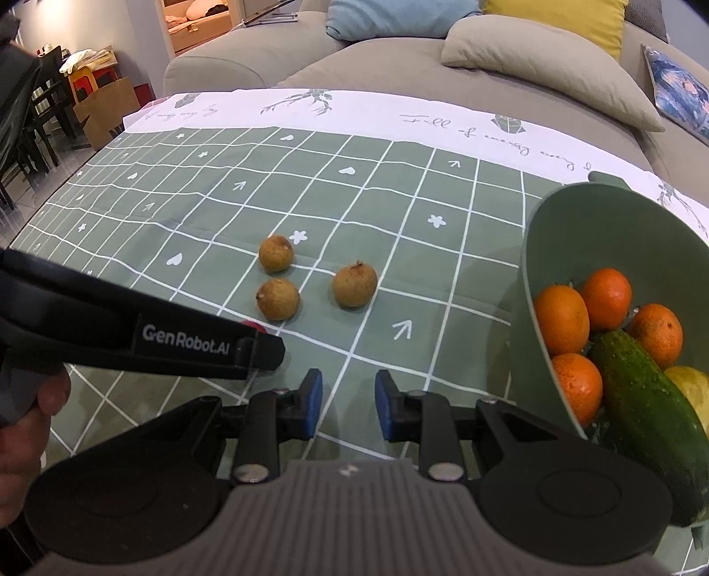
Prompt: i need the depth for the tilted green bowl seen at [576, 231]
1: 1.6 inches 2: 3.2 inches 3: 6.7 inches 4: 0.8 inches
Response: 3

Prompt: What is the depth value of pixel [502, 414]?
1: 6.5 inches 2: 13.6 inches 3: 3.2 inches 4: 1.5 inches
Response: 3

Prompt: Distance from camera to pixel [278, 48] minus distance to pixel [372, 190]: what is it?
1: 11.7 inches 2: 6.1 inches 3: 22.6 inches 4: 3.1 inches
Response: 1

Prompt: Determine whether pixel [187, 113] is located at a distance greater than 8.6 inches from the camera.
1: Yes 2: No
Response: 1

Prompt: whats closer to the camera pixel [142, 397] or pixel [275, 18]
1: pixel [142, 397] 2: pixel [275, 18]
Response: 1

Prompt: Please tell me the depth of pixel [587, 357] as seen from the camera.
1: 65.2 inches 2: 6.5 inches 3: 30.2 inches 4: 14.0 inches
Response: 2

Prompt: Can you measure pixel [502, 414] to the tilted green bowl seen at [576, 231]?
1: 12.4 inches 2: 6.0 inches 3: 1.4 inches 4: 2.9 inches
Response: 2

